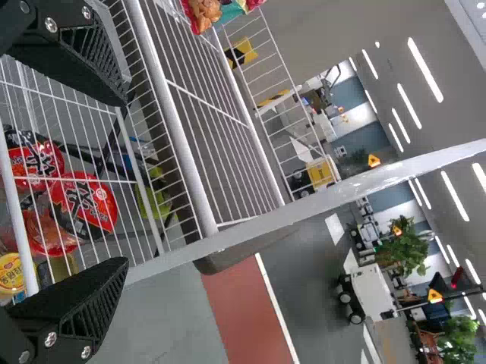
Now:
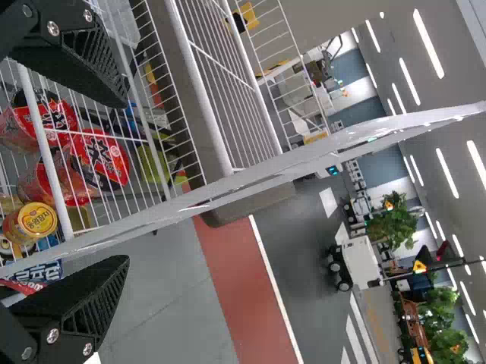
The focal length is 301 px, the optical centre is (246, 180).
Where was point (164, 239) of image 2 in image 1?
[163, 277]
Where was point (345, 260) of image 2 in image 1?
[355, 290]
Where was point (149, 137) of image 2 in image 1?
[138, 178]
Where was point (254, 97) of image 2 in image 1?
[248, 134]
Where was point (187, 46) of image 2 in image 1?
[165, 87]
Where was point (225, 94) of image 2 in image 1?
[211, 136]
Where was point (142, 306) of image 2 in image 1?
[138, 354]
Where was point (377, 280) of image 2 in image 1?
[391, 311]
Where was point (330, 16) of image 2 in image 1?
[327, 47]
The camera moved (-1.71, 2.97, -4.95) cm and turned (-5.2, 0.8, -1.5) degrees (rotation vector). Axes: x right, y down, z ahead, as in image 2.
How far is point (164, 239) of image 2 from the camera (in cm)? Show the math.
Same point in image 1: (163, 277)
Lens distortion: small
With the camera's turn undone = (163, 277) rotated by (5.2, -0.8, 1.5) degrees = (158, 246)
Parallax in y = 246 − 239 = 7 px, too small to triangulate
Estimated depth ≈ 162.7 cm
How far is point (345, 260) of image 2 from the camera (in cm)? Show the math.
Same point in image 1: (355, 290)
Lens distortion: small
With the camera's turn undone = (355, 290) rotated by (5.2, -0.8, 1.5) degrees = (345, 262)
Parallax in y = 262 − 260 = 2 px, too small to triangulate
Estimated depth ≈ 456.1 cm
